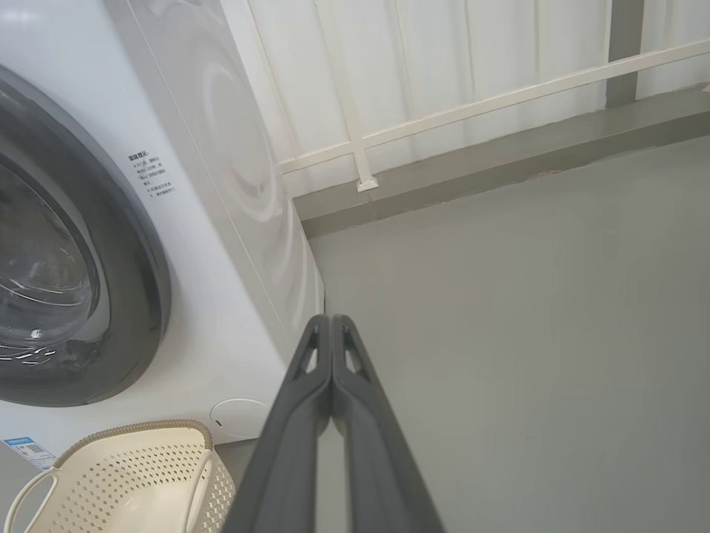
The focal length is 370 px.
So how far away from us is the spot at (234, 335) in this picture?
The depth is 0.454 m.
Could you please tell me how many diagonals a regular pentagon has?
A regular pentagon has five diagonals.
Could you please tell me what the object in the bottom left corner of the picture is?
It is a cream-coloured plastic basket with small holes in its sides.
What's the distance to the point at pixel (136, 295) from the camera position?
Maybe 0.380 m.
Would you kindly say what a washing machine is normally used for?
Washing clothes
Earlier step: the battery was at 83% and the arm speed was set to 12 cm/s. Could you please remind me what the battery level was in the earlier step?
83%
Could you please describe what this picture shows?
A dark gripper points over a plain grey floor, with a white front-loading washing machine and a cream basket on the left and a pale railing along the wall behind.
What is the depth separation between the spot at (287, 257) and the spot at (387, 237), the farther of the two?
The spot at (387, 237) is farther by 0.414 m.
